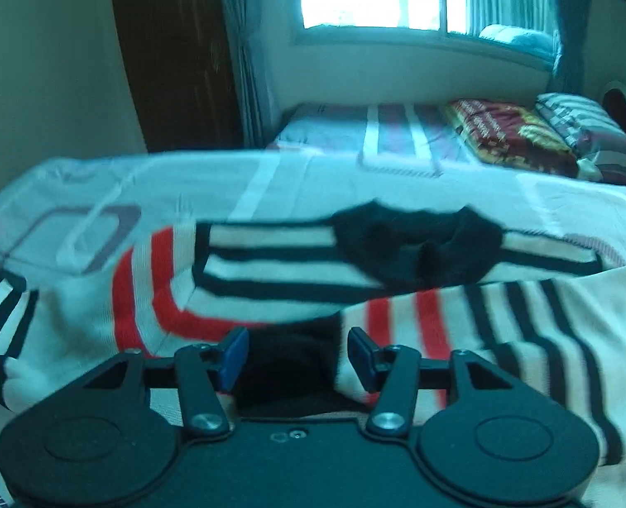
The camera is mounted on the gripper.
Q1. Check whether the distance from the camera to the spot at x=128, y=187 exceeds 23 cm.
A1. yes

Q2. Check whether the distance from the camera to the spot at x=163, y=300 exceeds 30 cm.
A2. no

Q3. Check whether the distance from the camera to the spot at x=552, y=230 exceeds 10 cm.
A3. yes

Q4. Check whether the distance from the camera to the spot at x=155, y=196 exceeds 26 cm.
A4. yes

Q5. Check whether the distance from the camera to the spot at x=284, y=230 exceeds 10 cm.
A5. yes

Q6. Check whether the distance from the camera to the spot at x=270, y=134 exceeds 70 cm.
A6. yes

